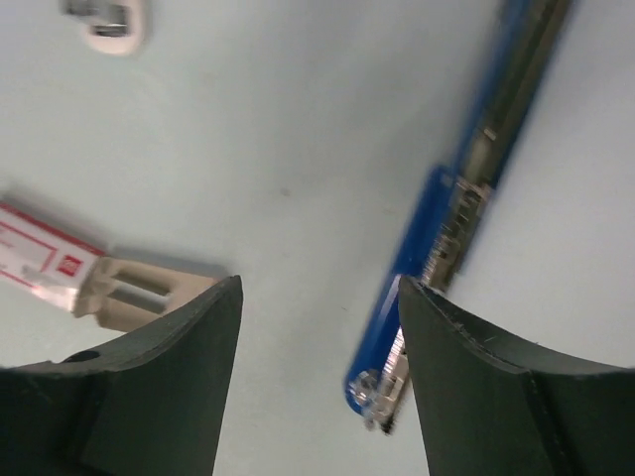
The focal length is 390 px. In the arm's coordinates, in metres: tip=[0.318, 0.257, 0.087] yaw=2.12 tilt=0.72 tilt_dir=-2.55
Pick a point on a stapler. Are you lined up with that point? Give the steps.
Stapler: pixel (466, 214)
Going straight down, the gripper lands at: (325, 249)
Offset right in the image ~ 0.067 m
Offset up in the image ~ 0.022 m
Image right, in the arm's axes = (cos(yaw), sin(yaw)) = (cos(2.12), sin(2.12)) = (-0.522, 0.853)
Image up, in the arm's axes = (-sin(yaw), cos(yaw)) = (-0.853, -0.522)
Move = offset right * image right + offset up * image up = 0.067 * (-0.522, 0.853) + 0.022 * (-0.853, -0.522) = (-0.054, 0.046) m
Target = tip + move = (0.318, 0.257) + (-0.054, 0.046) = (0.264, 0.303) m
Distance to move = sqrt((-0.054)**2 + 0.046**2) = 0.071 m
Lined up (within 0.02 m)? 0.071 >= 0.02, so no
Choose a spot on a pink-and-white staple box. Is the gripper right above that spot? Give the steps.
Pink-and-white staple box: pixel (41, 260)
Going straight down, the gripper lands at: (325, 249)
Offset right in the image ~ -0.158 m
Offset up in the image ~ -0.003 m
Image right, in the arm's axes = (cos(yaw), sin(yaw)) = (cos(2.12), sin(2.12)) = (-0.522, 0.853)
Image up, in the arm's axes = (-sin(yaw), cos(yaw)) = (-0.853, -0.522)
Move = offset right * image right + offset up * image up = -0.158 * (-0.522, 0.853) + (-0.003) * (-0.853, -0.522) = (0.085, -0.133) m
Target = tip + move = (0.318, 0.257) + (0.085, -0.133) = (0.403, 0.124) m
Distance to move = sqrt(0.085**2 + (-0.133)**2) = 0.158 m
Lined up (within 0.02 m)? 0.158 >= 0.02, so no
